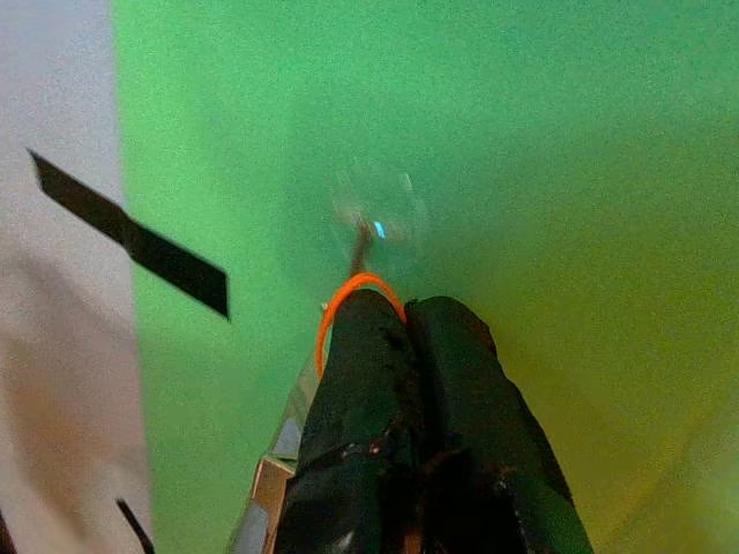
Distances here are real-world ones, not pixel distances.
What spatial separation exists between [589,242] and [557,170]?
0.014 meters

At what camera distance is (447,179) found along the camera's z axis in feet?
0.297

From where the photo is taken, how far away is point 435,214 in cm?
9.4

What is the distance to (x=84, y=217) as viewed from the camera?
169mm

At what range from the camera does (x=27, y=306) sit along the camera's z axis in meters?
0.229

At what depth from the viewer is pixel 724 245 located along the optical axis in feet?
0.238

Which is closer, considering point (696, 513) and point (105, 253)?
point (696, 513)

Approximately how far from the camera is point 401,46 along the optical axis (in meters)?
0.085

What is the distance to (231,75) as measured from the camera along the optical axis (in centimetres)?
10.8

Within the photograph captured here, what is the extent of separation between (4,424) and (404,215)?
0.385 metres

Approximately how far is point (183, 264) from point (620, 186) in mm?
122

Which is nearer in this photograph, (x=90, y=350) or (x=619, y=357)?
(x=619, y=357)

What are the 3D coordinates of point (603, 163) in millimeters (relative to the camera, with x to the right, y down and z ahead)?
(38, -18, 77)

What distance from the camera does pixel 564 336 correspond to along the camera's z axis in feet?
0.288

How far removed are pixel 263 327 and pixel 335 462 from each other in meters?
0.082

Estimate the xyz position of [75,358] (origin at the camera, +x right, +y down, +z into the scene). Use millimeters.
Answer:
(-139, 41, 219)

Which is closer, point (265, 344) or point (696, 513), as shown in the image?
point (696, 513)

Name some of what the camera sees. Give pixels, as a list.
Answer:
- clear hook (379, 216)
- orange ring (363, 278)
